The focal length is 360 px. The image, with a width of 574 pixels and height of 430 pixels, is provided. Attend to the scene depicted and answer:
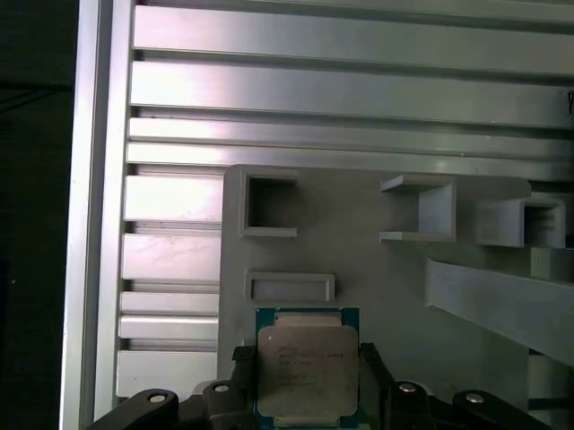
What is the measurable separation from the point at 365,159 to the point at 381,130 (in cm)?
2.4

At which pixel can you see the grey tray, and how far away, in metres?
[395, 277], 0.245 metres

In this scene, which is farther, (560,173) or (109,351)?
(560,173)

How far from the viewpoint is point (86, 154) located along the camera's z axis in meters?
0.242

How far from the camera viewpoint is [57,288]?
1.055 metres

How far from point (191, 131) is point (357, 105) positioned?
11.9cm

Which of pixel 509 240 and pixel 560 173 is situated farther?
pixel 560 173

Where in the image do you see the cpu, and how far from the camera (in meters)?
(306,372), 0.148 meters

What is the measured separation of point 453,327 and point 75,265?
263mm

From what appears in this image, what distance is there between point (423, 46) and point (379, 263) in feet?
0.529

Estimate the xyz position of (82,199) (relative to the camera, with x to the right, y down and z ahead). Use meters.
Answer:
(-0.138, -0.013, 0.241)

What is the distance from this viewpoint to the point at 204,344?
0.800 feet

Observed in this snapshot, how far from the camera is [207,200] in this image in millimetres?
246

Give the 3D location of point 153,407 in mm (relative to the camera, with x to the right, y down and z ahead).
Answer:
(-37, 53, 99)

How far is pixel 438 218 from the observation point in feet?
0.723

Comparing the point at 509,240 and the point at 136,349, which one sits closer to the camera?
the point at 509,240

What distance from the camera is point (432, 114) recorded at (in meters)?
0.256

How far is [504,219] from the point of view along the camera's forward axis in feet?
0.732

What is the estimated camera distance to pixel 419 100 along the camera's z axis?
256 millimetres
